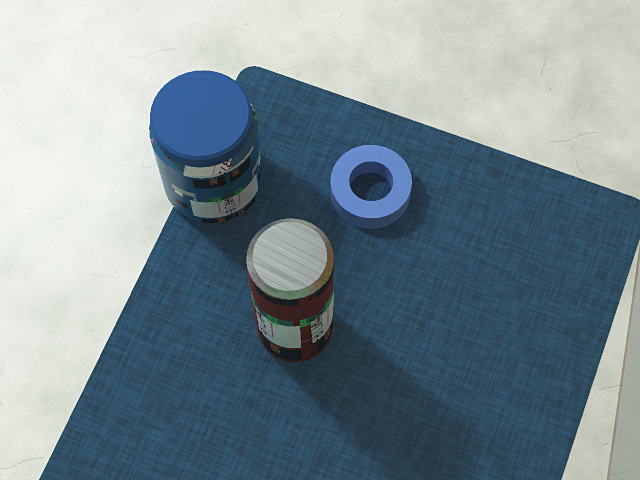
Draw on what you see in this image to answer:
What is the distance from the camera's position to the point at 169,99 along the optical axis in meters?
0.82

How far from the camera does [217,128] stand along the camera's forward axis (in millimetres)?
808

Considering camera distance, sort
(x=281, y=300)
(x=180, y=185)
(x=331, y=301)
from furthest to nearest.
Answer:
(x=180, y=185) > (x=331, y=301) > (x=281, y=300)

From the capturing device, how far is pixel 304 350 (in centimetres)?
82.7

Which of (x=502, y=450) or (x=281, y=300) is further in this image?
(x=502, y=450)

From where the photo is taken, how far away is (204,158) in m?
0.80

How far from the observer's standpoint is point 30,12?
0.97 meters

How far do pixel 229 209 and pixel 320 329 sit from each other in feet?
0.41

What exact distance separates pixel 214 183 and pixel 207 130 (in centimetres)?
4.0

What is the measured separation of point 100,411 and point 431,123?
1.062 feet

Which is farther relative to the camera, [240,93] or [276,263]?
[240,93]

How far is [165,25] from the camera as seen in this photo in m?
0.96

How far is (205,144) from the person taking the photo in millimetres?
803

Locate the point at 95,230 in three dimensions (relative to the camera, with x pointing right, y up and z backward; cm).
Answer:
(-16.4, 0.7, -89.3)

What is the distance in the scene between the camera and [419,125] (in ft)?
3.03

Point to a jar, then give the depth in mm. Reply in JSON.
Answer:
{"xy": [206, 146], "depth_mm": 803}

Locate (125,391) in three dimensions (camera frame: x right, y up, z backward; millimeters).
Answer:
(-134, -105, -845)

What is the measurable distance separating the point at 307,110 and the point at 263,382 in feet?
0.71
